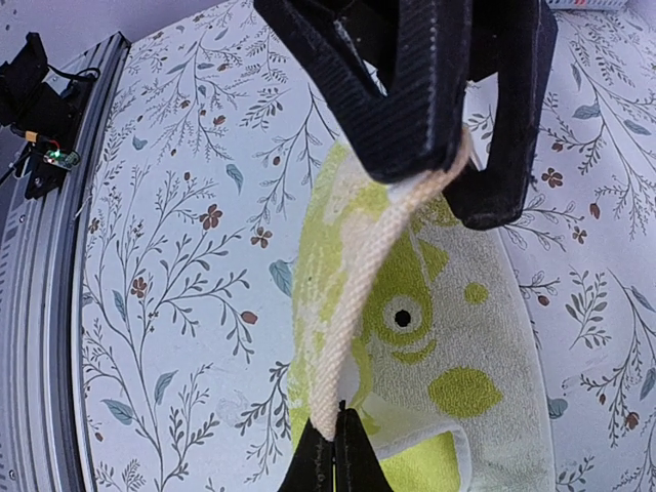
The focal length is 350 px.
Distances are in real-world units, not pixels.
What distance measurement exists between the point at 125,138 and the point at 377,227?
0.34m

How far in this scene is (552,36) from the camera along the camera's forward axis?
3.21 inches

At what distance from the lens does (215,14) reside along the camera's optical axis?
0.38 m

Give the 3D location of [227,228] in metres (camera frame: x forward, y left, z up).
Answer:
(0.239, 0.072, 0.011)

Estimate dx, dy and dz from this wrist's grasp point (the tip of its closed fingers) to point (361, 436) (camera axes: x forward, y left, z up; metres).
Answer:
(-0.019, -0.006, 0.006)

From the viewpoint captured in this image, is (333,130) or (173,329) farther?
(333,130)

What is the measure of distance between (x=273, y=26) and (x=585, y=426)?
0.800 ft

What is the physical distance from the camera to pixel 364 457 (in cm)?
6.6

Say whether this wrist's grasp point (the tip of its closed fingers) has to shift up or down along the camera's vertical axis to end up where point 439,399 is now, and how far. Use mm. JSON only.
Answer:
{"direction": "down", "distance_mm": 32}

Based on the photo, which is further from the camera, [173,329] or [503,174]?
[173,329]

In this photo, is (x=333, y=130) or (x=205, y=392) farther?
(x=333, y=130)

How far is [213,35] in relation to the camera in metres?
0.35

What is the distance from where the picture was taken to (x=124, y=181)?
11.04 inches

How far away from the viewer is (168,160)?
278 mm

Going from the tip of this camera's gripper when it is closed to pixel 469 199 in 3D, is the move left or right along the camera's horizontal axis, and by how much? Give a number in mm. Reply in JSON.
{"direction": "right", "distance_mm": 34}

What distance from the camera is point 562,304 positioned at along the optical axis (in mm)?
179

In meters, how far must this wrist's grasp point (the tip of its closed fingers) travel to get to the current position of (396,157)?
0.08

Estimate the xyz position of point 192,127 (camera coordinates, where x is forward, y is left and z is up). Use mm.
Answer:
(289, 125, 105)

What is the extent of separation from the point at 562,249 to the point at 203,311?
238 millimetres

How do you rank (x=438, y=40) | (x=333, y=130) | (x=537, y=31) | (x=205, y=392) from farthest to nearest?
1. (x=333, y=130)
2. (x=205, y=392)
3. (x=537, y=31)
4. (x=438, y=40)

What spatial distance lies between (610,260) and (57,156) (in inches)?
20.40

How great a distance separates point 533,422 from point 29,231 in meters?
0.48

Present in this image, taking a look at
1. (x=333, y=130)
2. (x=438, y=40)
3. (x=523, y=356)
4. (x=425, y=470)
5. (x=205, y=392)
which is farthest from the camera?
(x=333, y=130)

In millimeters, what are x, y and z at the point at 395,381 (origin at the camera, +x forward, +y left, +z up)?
(179, -36, -76)

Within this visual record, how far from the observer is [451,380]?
0.17 meters

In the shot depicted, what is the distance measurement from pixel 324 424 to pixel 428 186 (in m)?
0.06

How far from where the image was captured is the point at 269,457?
17.5cm
